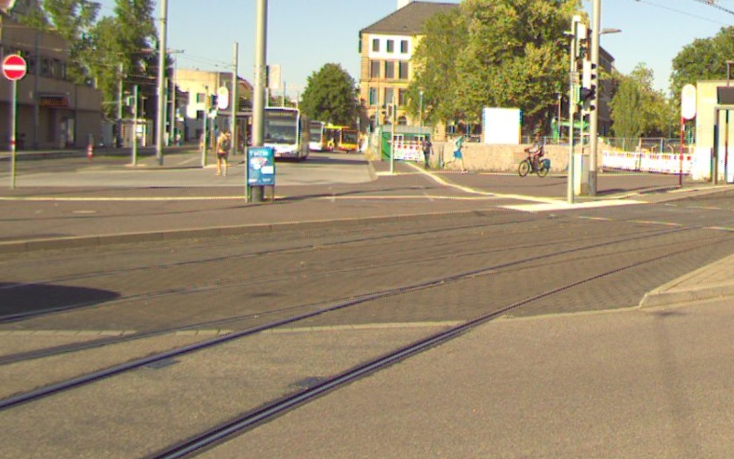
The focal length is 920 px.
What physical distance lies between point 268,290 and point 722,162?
31.3m

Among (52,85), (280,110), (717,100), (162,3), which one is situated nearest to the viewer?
(717,100)

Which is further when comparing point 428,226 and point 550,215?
point 550,215

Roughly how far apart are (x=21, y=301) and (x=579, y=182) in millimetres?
20637

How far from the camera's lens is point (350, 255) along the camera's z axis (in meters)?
12.2

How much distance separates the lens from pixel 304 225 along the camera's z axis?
1598 centimetres

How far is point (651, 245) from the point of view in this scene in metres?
13.4

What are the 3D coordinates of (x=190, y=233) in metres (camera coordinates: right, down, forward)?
(-2.57, 0.02, 14.51)

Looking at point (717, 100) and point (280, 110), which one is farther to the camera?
point (280, 110)

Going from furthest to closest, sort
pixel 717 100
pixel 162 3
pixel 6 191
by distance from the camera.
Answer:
pixel 162 3 → pixel 717 100 → pixel 6 191

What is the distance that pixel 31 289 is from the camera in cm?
960

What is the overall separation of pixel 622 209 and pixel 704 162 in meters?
19.2

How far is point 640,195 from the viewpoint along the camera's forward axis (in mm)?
24795

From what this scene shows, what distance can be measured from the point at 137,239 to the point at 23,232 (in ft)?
5.14

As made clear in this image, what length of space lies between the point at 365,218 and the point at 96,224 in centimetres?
466

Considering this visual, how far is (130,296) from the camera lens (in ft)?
30.3

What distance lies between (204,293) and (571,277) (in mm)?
3950

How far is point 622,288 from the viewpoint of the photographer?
947cm

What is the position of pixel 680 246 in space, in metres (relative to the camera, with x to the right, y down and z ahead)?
(4.70, 0.28, 13.29)

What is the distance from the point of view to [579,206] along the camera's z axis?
21.5m

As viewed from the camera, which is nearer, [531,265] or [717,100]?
[531,265]

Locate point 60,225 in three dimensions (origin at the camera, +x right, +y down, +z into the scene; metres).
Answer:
(-4.49, -0.10, 14.93)

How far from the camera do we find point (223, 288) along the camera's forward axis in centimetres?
969
